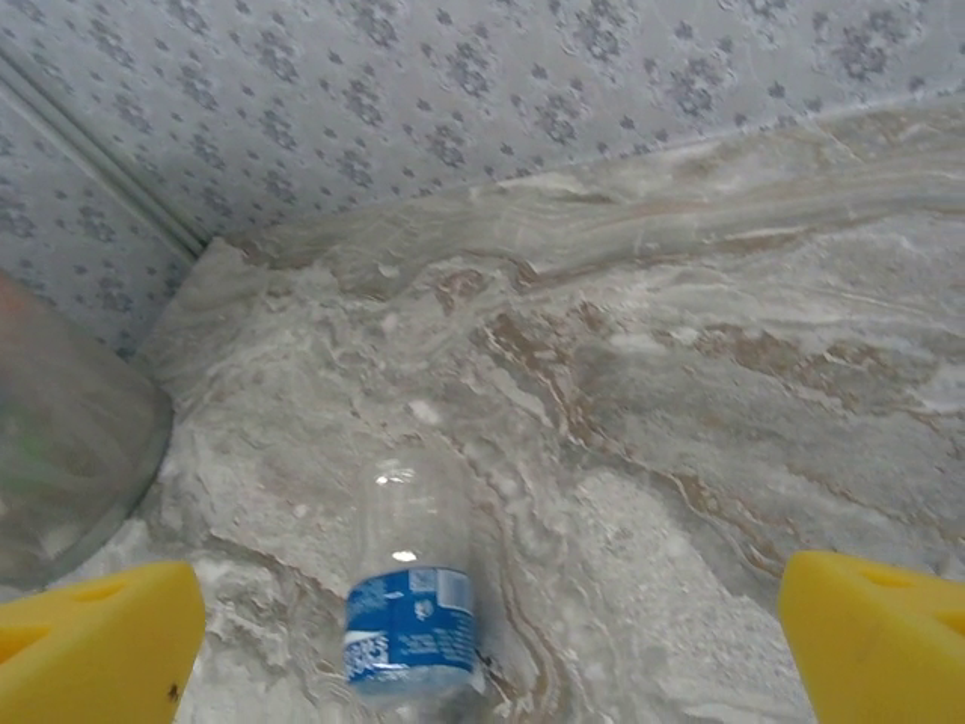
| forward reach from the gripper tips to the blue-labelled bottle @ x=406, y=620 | 13 cm |
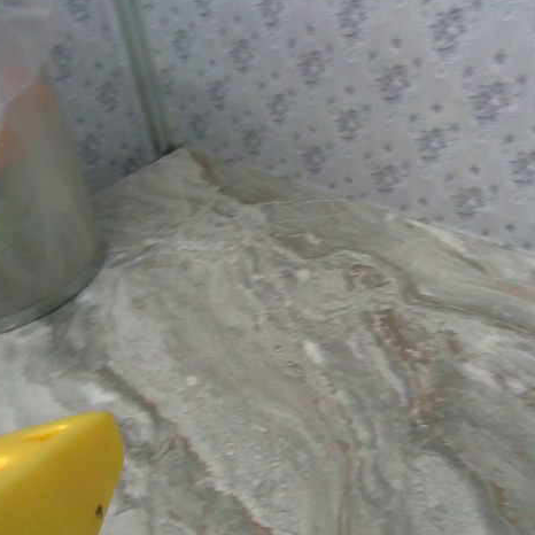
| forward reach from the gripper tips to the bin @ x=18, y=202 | 32 cm |
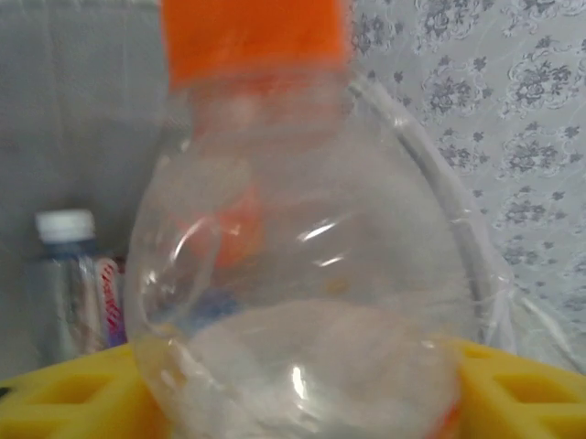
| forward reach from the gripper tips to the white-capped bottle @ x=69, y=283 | 12 cm |
